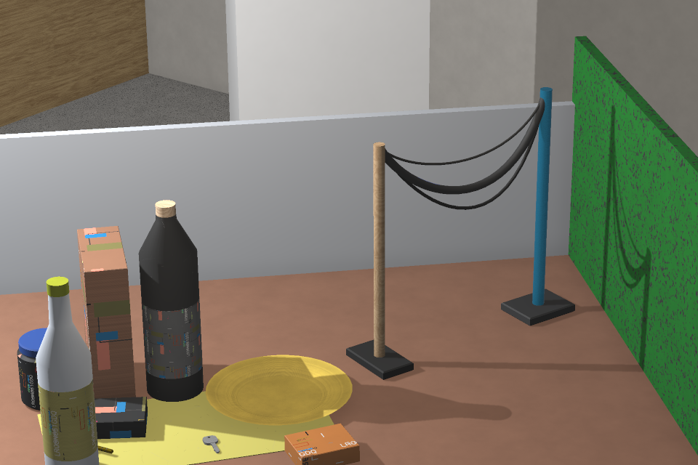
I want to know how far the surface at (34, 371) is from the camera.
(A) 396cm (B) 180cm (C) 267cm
C
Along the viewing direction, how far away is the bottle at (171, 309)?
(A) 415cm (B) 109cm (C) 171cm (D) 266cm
D
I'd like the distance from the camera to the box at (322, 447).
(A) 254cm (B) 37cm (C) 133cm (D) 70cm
A
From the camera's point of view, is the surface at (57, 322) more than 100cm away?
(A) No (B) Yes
B
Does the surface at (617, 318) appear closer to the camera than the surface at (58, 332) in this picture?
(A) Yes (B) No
B
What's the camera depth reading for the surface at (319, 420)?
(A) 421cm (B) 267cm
B
